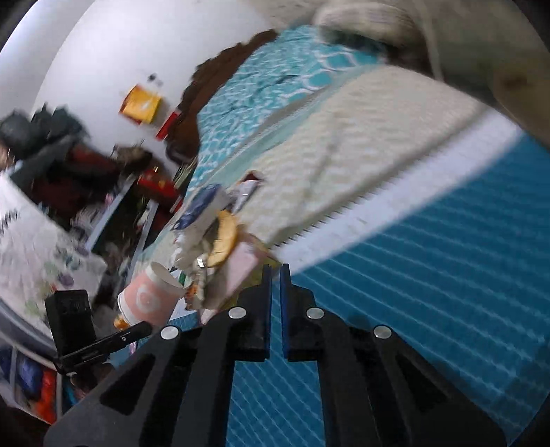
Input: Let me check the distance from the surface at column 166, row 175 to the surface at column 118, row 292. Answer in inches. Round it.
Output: roughly 59 in
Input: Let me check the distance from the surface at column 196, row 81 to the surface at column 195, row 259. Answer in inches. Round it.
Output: roughly 85 in
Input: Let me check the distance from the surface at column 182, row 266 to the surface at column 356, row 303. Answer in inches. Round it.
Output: roughly 13 in
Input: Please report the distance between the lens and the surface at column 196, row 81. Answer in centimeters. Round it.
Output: roughly 175 cm
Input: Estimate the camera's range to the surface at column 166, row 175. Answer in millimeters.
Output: roughly 2160 mm
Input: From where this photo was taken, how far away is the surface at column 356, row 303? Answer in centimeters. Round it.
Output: roughly 15 cm
